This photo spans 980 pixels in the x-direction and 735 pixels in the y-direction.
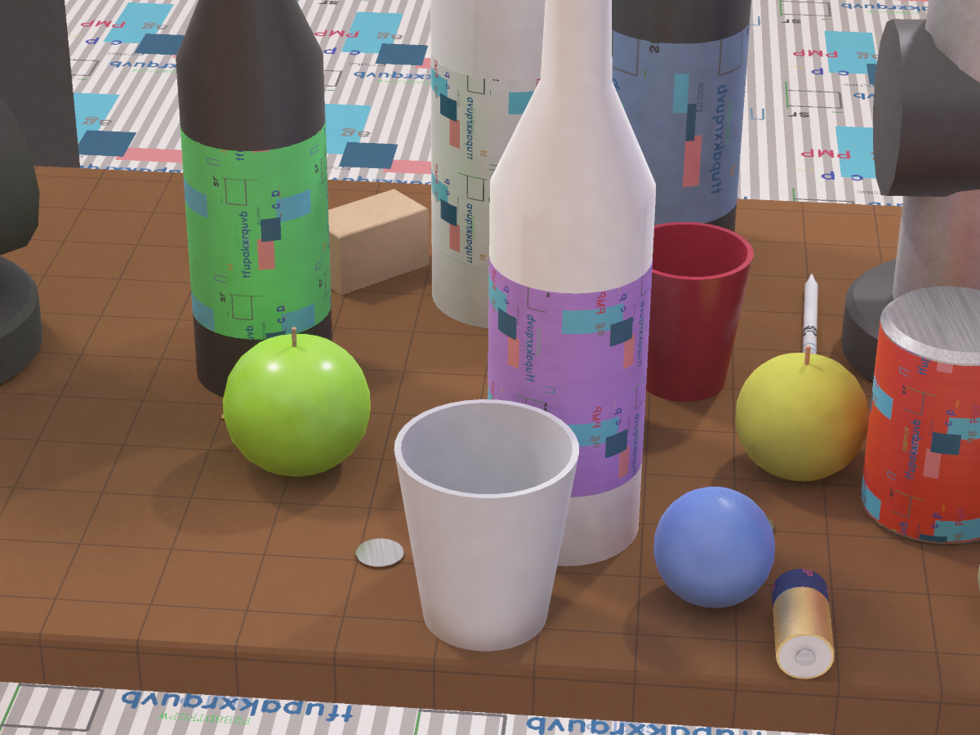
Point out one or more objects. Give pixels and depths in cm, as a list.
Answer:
- ball (714, 547): 100.1 cm

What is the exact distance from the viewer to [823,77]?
3.44 metres

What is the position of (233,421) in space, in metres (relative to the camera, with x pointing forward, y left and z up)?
(1.105, 0.129, -0.027)

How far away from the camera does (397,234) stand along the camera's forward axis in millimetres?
1308

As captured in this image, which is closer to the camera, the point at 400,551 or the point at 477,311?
the point at 400,551

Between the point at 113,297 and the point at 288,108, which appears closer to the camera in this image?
the point at 288,108

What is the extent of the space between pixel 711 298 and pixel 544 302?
0.19m

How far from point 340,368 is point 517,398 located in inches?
4.65

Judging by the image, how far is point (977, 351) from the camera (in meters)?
1.03

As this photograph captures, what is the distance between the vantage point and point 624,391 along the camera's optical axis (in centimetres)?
102.6

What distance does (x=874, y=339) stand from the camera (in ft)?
3.94

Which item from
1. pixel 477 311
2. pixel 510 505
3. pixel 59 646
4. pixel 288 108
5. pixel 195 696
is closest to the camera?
pixel 510 505

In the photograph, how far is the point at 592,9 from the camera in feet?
3.11

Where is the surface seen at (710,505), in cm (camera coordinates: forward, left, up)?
(101.0, -10.2, -6.4)

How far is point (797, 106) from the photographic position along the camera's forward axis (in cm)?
333.9

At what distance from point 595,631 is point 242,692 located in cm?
16.6

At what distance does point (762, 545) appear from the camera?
101.0 centimetres

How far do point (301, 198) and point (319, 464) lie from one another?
142mm
